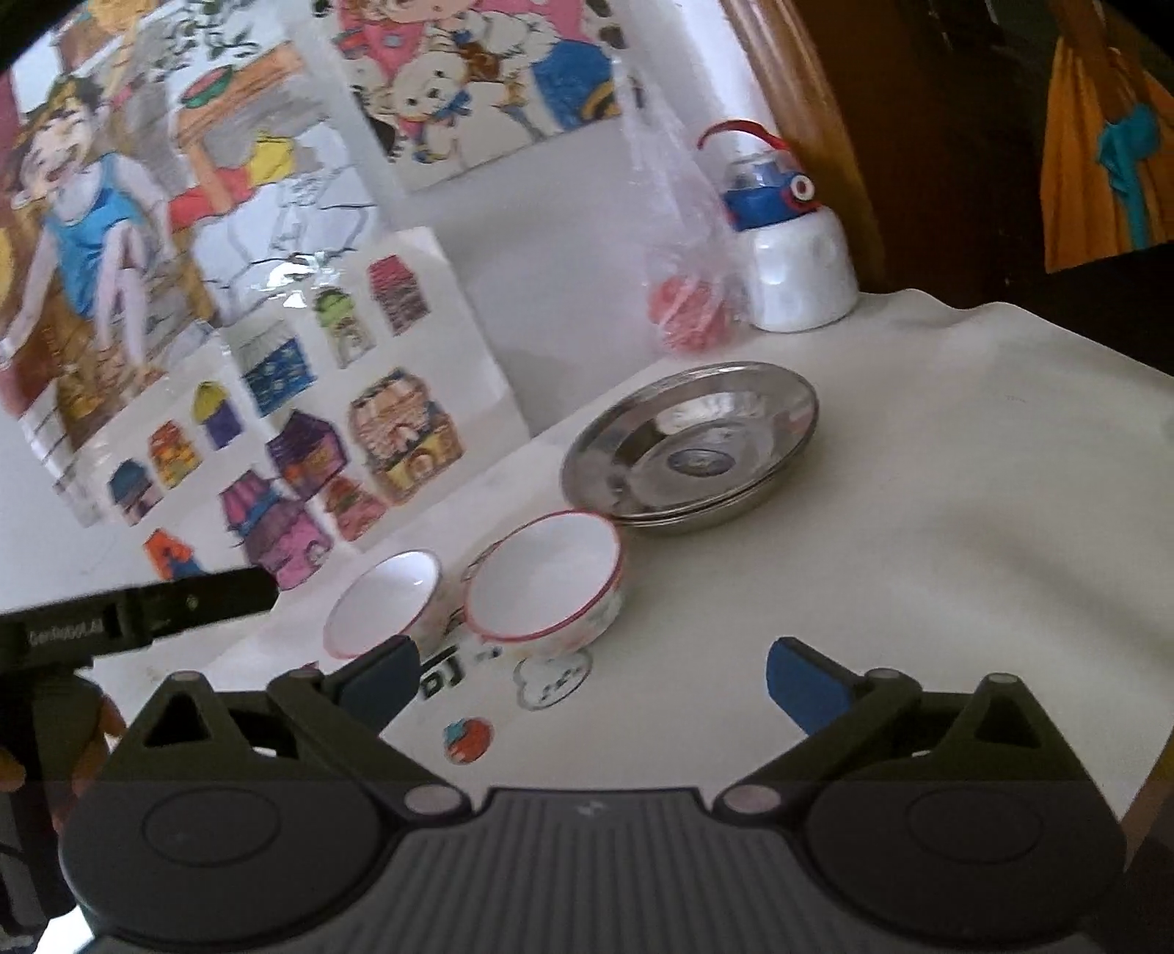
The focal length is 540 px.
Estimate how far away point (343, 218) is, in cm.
35.0
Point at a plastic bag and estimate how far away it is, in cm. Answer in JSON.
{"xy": [687, 236], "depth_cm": 38.6}
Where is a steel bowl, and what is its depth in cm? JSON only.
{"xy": [698, 442], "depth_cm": 35.1}
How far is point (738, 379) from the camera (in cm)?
35.7
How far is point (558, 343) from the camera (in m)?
0.470
